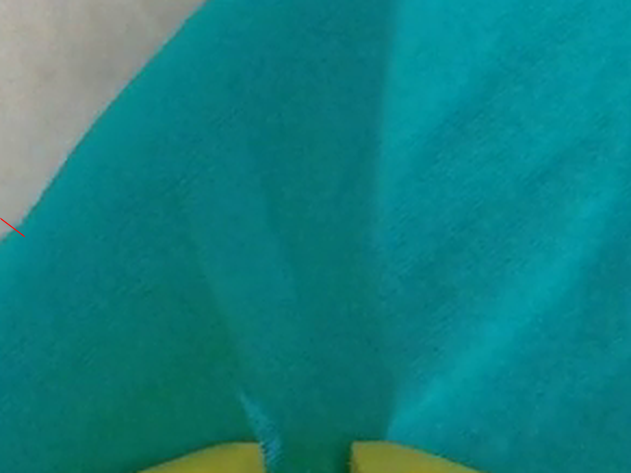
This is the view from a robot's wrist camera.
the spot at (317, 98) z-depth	85 millimetres
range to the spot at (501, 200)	91 millimetres
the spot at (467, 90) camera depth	88 millimetres
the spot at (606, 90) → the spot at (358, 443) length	46 millimetres
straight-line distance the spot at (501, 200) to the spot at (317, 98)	23 millimetres
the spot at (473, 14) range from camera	86 millimetres
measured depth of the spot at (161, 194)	83 millimetres
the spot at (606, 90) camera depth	91 millimetres
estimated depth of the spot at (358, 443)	90 millimetres
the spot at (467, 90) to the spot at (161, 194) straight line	33 millimetres
